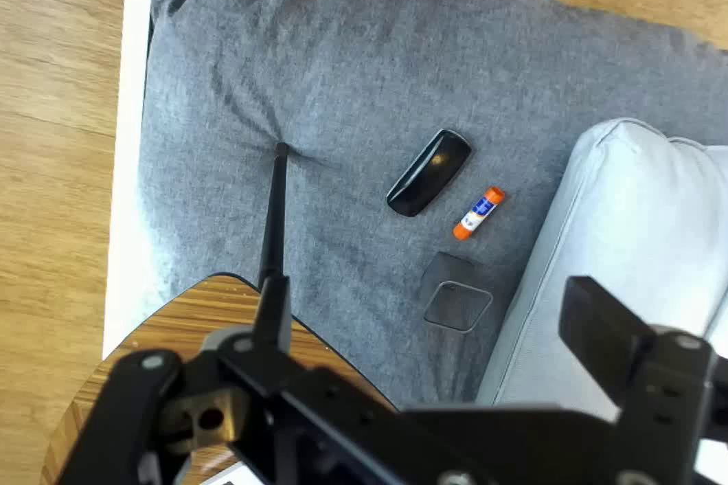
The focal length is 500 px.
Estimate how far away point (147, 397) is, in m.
0.096
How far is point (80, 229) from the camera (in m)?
1.373
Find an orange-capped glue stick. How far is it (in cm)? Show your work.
Position in the image: (483, 207)
Endpoints: (456, 238), (499, 189)
Size in the image = sqrt((499 - 456)**2 + (238 - 189)**2) = 65 px
Actual size ~ 10.8 cm
Distance from the camera = focal length * actual size / size in the image = 500 * 10.8 / 65 = 83.1 cm
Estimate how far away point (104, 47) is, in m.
1.199
